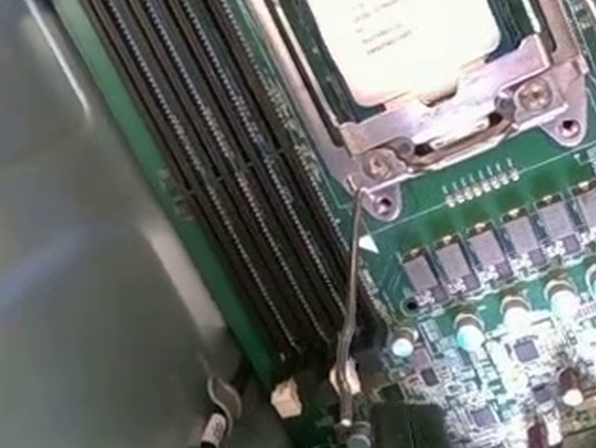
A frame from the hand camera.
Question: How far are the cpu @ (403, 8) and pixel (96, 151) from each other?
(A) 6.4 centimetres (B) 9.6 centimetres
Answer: (B) 9.6 centimetres

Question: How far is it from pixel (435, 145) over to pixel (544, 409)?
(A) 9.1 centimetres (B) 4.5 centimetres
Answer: (A) 9.1 centimetres

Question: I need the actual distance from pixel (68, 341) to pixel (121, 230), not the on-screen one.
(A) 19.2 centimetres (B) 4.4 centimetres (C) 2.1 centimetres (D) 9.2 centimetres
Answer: (B) 4.4 centimetres

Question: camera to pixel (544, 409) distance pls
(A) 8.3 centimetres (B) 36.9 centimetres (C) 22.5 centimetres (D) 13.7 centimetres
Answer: (C) 22.5 centimetres

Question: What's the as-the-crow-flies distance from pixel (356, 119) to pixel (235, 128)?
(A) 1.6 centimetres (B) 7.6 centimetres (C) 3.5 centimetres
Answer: (C) 3.5 centimetres

